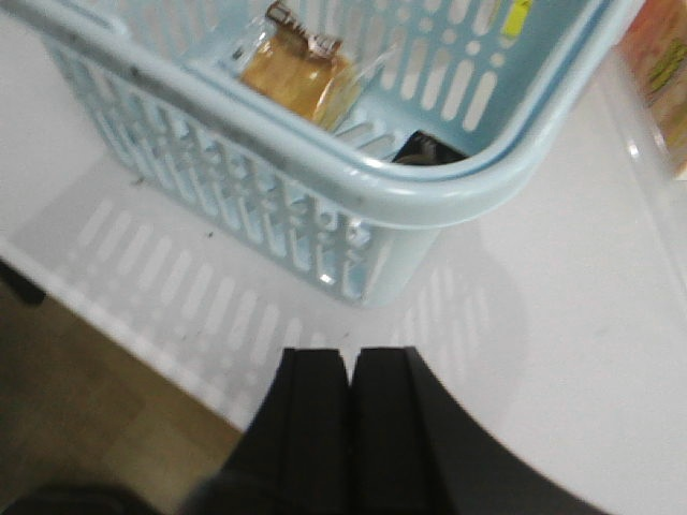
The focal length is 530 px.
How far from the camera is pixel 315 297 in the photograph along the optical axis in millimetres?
373

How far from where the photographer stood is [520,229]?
41.1 centimetres

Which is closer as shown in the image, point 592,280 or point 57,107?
point 592,280

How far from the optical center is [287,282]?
37.8cm

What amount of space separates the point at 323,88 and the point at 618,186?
0.254 metres

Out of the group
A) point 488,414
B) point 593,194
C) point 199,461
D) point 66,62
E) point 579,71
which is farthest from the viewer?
point 199,461

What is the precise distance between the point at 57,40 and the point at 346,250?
6.49 inches

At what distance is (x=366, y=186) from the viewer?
191 millimetres

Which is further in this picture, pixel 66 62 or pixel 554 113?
pixel 66 62

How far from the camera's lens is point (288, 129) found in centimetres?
20.2

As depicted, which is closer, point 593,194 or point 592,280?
point 592,280

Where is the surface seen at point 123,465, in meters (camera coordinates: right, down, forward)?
(-0.433, 0.441, 1.069)

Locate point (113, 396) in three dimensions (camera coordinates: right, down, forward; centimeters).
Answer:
(-48.2, 32.2, 113.4)

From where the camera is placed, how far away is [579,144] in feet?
1.495

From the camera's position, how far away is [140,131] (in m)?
0.317

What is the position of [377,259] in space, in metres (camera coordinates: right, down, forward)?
(0.020, 0.007, 0.279)

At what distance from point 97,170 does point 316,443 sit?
1.288ft

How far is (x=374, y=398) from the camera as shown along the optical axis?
9.4 centimetres

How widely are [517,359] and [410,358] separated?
28.0cm

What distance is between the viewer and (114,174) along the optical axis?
16.28 inches

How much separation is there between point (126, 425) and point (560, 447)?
1.000m

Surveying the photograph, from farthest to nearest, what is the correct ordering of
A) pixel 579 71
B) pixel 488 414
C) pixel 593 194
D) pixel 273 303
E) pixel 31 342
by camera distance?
pixel 31 342, pixel 593 194, pixel 273 303, pixel 488 414, pixel 579 71

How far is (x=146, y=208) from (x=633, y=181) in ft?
1.282
